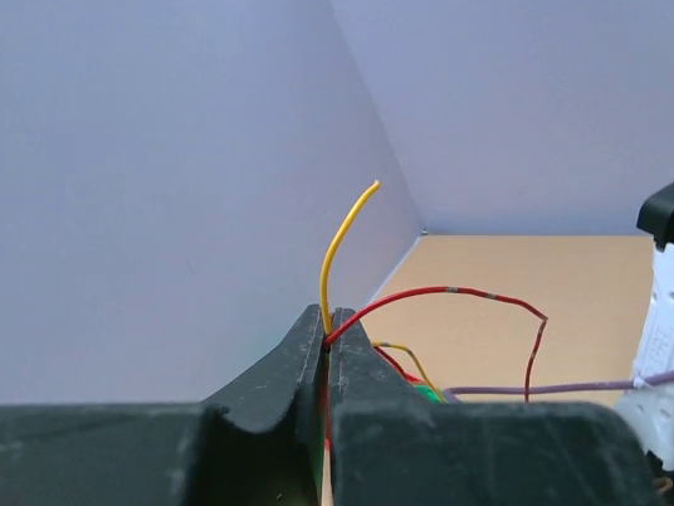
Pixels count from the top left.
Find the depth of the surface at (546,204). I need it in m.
Roughly 0.935 m
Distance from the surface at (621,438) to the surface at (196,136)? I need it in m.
Roughly 0.763 m
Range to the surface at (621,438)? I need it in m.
Roughly 0.032 m
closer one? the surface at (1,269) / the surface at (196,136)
The surface at (1,269)
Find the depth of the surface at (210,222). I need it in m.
Roughly 0.764 m
